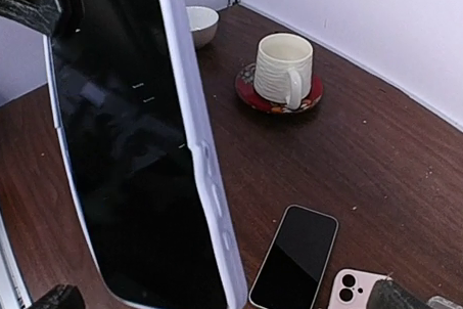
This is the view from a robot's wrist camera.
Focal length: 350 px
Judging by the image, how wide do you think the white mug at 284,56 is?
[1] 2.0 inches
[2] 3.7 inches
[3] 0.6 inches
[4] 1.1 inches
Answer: 2
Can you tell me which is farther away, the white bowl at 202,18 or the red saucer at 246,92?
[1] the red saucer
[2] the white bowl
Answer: 2
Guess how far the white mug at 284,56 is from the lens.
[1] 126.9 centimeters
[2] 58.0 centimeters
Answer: 2
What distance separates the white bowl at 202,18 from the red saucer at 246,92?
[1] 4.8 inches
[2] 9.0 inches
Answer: 2
